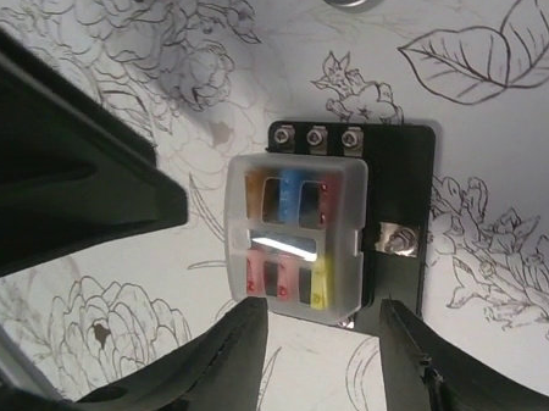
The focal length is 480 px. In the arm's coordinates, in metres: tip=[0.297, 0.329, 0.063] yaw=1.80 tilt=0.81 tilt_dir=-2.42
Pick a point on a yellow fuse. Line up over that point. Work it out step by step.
Yellow fuse: at (321, 272)
Going straight down, the gripper lands at: (357, 283)
Error right in the image ≈ -0.009 m
Error up in the image ≈ 0.006 m
Image right, in the arm's axes = (cos(yaw), sin(yaw)) = (cos(1.80), sin(1.80)) = (-0.227, 0.974)
Image up, in the arm's axes = (-sin(yaw), cos(yaw)) = (-0.974, -0.227)
Move = error right × image right + error up × image up = -0.009 × (-0.227, 0.974) + 0.006 × (-0.974, -0.227) = (-0.004, -0.010) m
New position = tip + move = (0.297, 0.329) + (-0.004, -0.010) = (0.293, 0.319) m
Length of the move = √((-0.004)² + (-0.010)²) = 0.011 m
Lined up already (within 0.02 m)? 0.011 < 0.02, so yes
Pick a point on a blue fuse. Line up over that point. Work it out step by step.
Blue fuse: at (292, 178)
Going straight down, the gripper lands at: (357, 283)
Error right in the image ≈ -0.022 m
Error up in the image ≈ 0.039 m
Image right, in the arm's axes = (cos(yaw), sin(yaw)) = (cos(1.80), sin(1.80)) = (-0.227, 0.974)
Image up, in the arm's axes = (-sin(yaw), cos(yaw)) = (-0.974, -0.227)
Move = error right × image right + error up × image up = -0.022 × (-0.227, 0.974) + 0.039 × (-0.974, -0.227) = (-0.033, -0.030) m
New position = tip + move = (0.297, 0.329) + (-0.033, -0.030) = (0.264, 0.299) m
Length of the move = √((-0.033)² + (-0.030)²) = 0.045 m
Lined up already (within 0.02 m)? 0.045 ≥ 0.02, so no
